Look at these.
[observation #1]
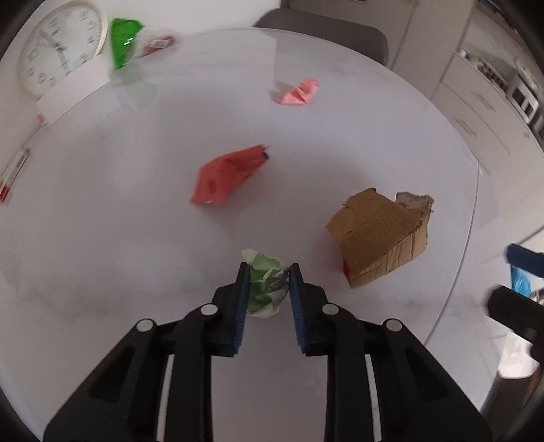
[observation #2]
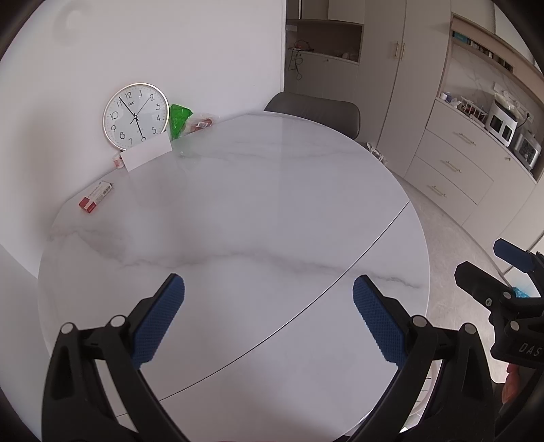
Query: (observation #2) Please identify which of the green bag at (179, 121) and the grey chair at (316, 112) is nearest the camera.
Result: The green bag.
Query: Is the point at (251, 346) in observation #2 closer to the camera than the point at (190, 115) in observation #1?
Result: Nope.
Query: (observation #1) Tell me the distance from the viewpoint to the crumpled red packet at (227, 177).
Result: Roughly 14.4 centimeters.
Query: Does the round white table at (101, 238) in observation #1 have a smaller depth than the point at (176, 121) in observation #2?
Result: Yep.
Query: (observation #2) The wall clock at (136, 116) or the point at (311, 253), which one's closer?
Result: The point at (311, 253).
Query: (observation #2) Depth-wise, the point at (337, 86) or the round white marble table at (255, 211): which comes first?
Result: The round white marble table at (255, 211).
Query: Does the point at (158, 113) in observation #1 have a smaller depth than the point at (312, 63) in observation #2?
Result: Yep.
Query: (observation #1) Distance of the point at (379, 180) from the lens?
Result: Roughly 19.4 centimeters.
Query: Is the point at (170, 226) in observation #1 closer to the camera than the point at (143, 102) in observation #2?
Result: Yep.
